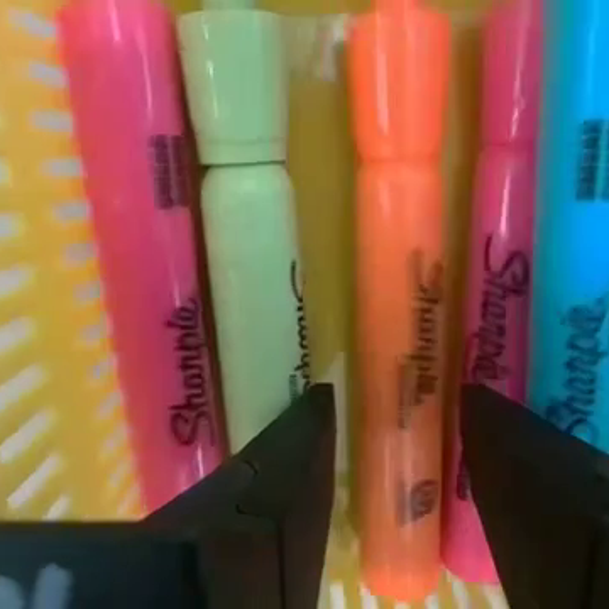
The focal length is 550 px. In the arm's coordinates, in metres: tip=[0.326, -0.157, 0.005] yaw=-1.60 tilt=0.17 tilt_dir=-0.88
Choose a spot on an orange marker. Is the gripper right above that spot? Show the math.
Orange marker: pixel (398, 290)
Where the gripper would land: (397, 400)
Error right in the picture ~ -0.003 m
Error up in the picture ~ 0.024 m
Picture right, in the arm's axes = (cos(yaw), sin(yaw)) = (cos(-1.60), sin(-1.60)) = (-0.029, -1.000)
Picture up, in the arm's axes = (-sin(yaw), cos(yaw)) = (1.000, -0.029)
Move = error right * picture right + error up * picture up = -0.003 * (-0.029, -1.000) + 0.024 * (1.000, -0.029) = (0.024, 0.002) m
Goal = tip + move = (0.326, -0.157) + (0.024, 0.002) = (0.350, -0.155) m
Length of the move = sqrt(0.024**2 + 0.002**2) = 0.024 m
Lined up (within 0.02 m)? 0.024 >= 0.02, so no
